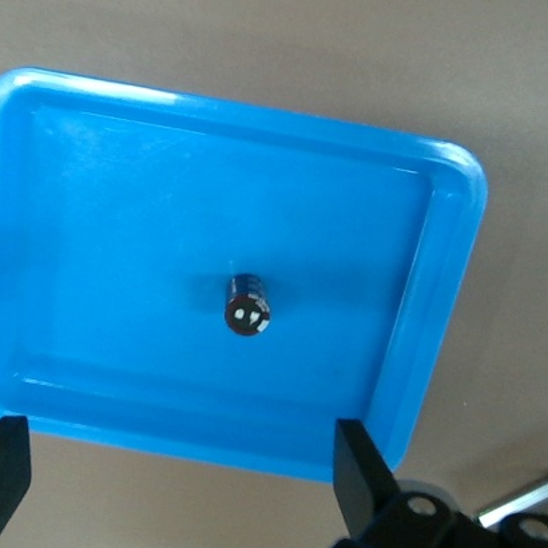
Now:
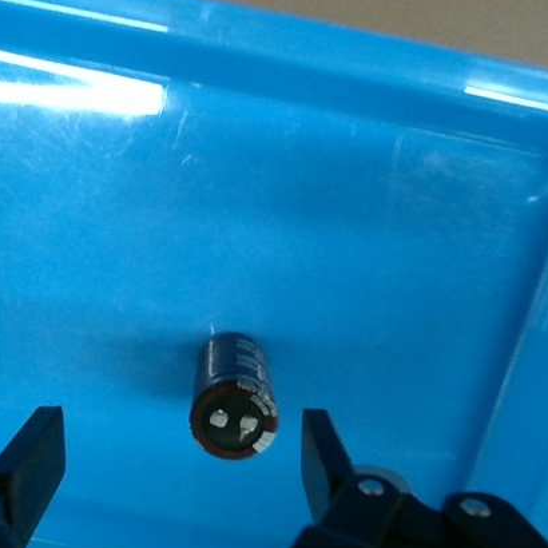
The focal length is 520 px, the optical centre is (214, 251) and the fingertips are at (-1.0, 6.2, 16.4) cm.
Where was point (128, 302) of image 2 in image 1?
[186, 256]
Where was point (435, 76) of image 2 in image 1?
[355, 137]
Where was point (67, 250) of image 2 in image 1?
[152, 225]
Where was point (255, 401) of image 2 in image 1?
[258, 304]
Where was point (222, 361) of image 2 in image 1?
[240, 286]
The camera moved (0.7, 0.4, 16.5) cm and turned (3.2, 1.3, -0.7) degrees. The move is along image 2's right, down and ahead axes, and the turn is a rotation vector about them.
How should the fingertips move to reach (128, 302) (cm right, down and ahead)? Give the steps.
Match in image 1: (186, 256)
Lens distortion: small
With the camera's turn undone = (186, 256) rotated by (-3.2, -1.3, 0.7) degrees = (174, 285)
Shift in x = 174 - 128 = 46 px
Pixels from centre = 174 - 214 = -40 px
Depth = (focal length * move right - pixels from centre * move ahead) / shift = (520 * 0.7 - (-40) * 16.5) / 46 = (364 - (-660)) / 46 = 1024 / 46 = 22.3 cm
Right of the camera = (x - centre x) * depth / focal length = (128 - 214) * 22.3 / 520 = -3.7 cm
Down from the camera = (y - centre y) * depth / focal length = (302 - 251) * 22.3 / 520 = 2.2 cm
Offset = (right, down, depth) - fingertips = (-3.7, 2.2, 22.3) - (-1.0, 6.2, 16.4) = (-2.7, -4.0, 5.9) cm
Between the fingers? no
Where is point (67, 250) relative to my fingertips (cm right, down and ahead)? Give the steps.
Match in image 1: (152, 225)
Lens distortion: small
With the camera's turn undone = (152, 225) rotated by (-3.2, -1.3, 0.7) degrees = (140, 253)
Shift in x = 140 - 67 = 73 px
Pixels from centre = 140 - 214 = -74 px
Depth = (focal length * move right - pixels from centre * move ahead) / shift = (520 * 0.7 - (-74) * 16.5) / 73 = (364 - (-1221)) / 73 = 1585 / 73 = 21.7 cm
Right of the camera = (x - centre x) * depth / focal length = (67 - 214) * 21.7 / 520 = -6.1 cm
Down from the camera = (y - centre y) * depth / focal length = (250 - 251) * 21.7 / 520 = 0.0 cm
Offset = (right, down, depth) - fingertips = (-6.1, 0.0, 21.7) - (-1.0, 6.2, 16.4) = (-5.1, -6.2, 5.3) cm
Between the fingers? no
